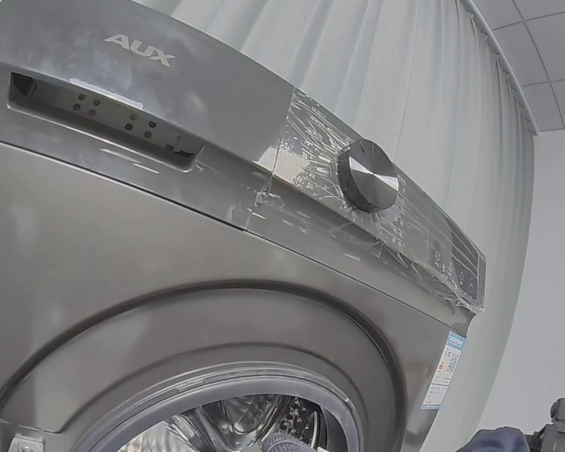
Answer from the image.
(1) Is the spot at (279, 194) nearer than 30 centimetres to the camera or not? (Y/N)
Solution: Y.
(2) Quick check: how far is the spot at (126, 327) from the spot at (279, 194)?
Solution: 13.2 centimetres.
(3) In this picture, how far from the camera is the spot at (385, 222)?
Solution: 24.8 centimetres.
